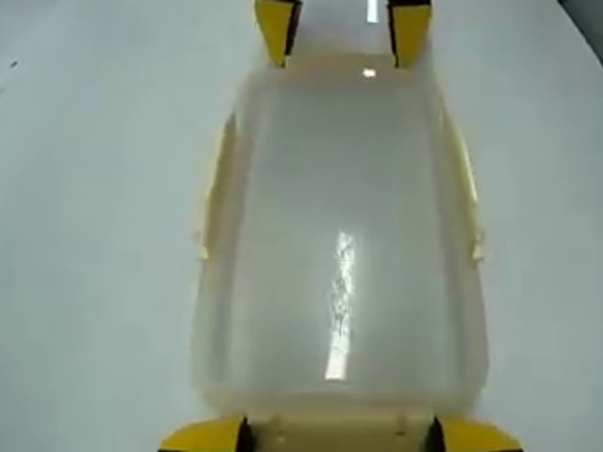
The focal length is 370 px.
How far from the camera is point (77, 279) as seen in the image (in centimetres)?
16.2

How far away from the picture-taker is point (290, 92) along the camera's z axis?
0.200 metres

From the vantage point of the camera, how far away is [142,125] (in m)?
0.207

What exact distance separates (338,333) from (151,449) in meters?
0.093

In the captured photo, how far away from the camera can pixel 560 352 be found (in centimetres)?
12.0

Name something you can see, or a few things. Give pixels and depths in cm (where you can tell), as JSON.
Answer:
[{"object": "yellow end latch", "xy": [340, 440], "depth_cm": 10.6}, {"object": "round white table", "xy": [21, 227]}, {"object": "clear plastic food container", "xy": [340, 245]}]

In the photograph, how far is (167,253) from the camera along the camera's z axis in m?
0.162

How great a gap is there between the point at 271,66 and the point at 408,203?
0.424 feet

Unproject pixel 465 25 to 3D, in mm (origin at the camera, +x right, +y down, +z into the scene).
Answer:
(119, -158, 232)

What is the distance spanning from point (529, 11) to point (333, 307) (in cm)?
32.2

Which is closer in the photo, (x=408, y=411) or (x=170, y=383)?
(x=408, y=411)

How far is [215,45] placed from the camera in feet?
0.781

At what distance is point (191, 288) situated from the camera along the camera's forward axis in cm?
15.3

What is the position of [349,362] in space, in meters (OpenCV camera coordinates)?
(0.016, 0.048, 0.121)

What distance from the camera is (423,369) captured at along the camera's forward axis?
0.117 metres

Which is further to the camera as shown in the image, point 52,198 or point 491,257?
point 52,198

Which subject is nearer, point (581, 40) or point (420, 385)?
point (420, 385)

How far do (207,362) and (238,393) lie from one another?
0.065 feet
